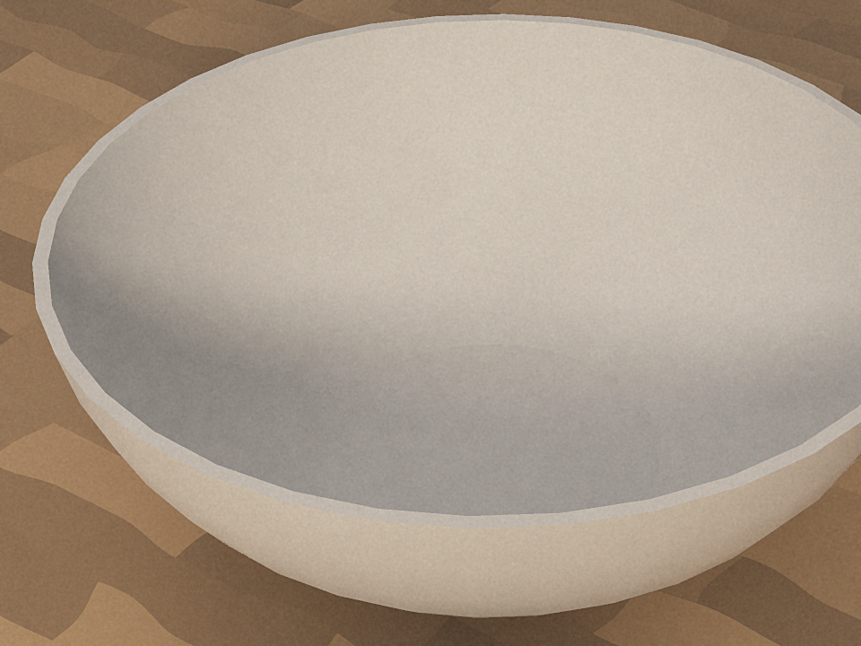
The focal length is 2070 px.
[request] Find the real distance, not the image one, between point (474,340) and point (705,536). A rough figure will do. Spell it out.
[reply] One hundred twenty-nine millimetres
[request] Order point (95,411) and the bowl near (472,307) by distance to the camera: which is closest?
[reply] Point (95,411)
[request] Report the depth value at point (318,27). A rough figure will do. Spell it out.
[reply] Six hundred four millimetres
[request] Where along the depth axis is point (433,568), counting from the camera? A rough figure will do. Spell it out.
[reply] Three hundred forty-six millimetres
[request] Is point (446,115) nearer to the camera than point (705,536), or the other way round?
[reply] Point (705,536)
[request] What's the depth of point (474,340) in this frame? A rough figure will do. Spell it out.
[reply] Four hundred seventy-one millimetres
[request] Distance of point (601,425) from camera < 800 millimetres? Return a boolean.
[reply] True
